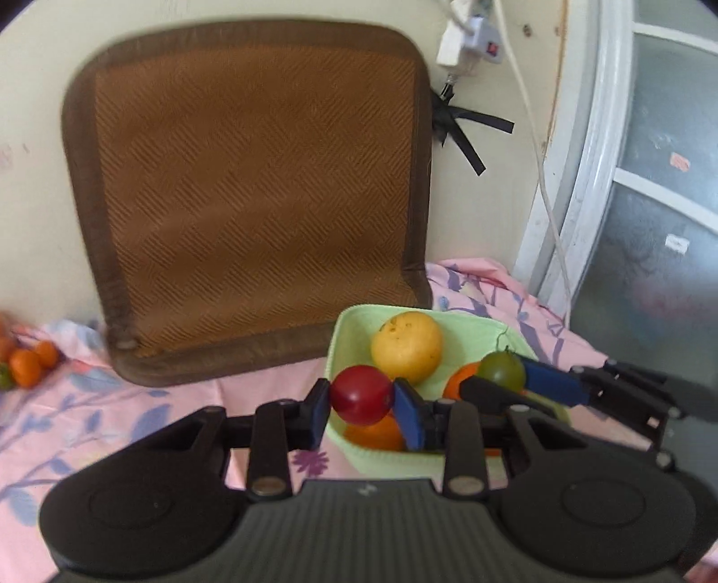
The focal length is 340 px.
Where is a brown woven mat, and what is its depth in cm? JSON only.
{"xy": [255, 201], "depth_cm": 29.9}
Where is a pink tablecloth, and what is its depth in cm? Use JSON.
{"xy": [134, 404], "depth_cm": 22.1}
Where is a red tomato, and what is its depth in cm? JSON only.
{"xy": [359, 391], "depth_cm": 14.0}
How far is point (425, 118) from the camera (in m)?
0.332
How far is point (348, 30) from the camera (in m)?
0.245
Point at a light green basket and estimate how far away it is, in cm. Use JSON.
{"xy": [381, 457], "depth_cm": 16.6}
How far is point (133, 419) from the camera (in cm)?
20.7
